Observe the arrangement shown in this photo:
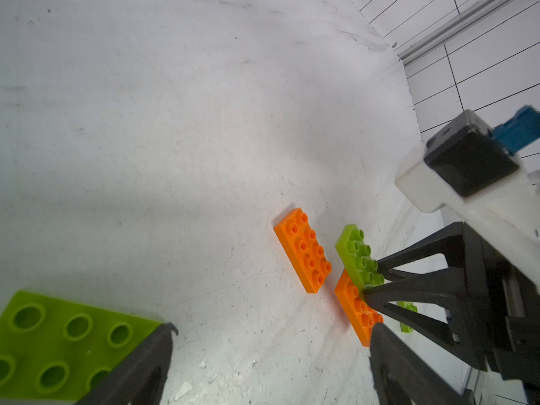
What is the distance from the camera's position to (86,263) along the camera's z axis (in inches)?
4.01

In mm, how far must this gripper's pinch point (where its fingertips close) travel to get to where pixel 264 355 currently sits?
80

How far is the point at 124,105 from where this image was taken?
127 millimetres

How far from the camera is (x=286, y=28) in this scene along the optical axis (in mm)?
271

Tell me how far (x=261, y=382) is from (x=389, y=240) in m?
0.272

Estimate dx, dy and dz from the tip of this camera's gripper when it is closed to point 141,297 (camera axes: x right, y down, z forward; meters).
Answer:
(-0.062, -0.004, 0.019)

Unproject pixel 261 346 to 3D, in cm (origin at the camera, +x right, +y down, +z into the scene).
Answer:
(-0.6, 9.4, 15.8)

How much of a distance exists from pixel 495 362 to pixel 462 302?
0.044 meters

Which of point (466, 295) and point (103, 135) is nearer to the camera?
point (103, 135)

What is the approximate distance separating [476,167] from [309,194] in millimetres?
132

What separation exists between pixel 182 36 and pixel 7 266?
0.544 feet

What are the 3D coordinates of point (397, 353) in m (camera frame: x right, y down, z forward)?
(0.042, 0.046, 0.077)

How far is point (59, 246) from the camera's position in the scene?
0.097m

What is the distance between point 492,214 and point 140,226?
7.28 inches

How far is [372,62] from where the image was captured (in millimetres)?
488

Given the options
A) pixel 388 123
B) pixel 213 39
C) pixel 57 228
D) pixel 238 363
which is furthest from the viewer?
pixel 388 123

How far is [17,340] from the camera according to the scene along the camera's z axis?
0.254ft

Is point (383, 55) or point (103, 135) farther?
point (383, 55)

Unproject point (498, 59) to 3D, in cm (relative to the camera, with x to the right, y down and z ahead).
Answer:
(53.3, -31.5, 55.9)

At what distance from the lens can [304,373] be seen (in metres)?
0.180

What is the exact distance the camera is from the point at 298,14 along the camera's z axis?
30.1 cm

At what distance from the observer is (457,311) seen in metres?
0.147

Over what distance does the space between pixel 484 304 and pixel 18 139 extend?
0.249 metres

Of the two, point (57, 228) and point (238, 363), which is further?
point (238, 363)

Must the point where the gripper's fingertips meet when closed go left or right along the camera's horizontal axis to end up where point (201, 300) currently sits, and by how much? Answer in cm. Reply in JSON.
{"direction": "left", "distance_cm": 3.7}

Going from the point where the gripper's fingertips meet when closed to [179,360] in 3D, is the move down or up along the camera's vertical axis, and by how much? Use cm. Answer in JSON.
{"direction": "down", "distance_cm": 3.0}

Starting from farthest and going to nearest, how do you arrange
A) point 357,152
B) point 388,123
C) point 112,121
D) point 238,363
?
point 388,123, point 357,152, point 238,363, point 112,121
